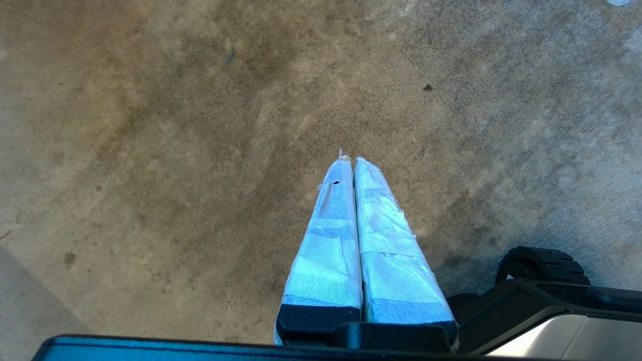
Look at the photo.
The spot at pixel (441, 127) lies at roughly 520 millimeters from the camera.
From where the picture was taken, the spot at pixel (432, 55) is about 505 millimeters away.
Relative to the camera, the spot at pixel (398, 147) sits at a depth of 526 millimeters.
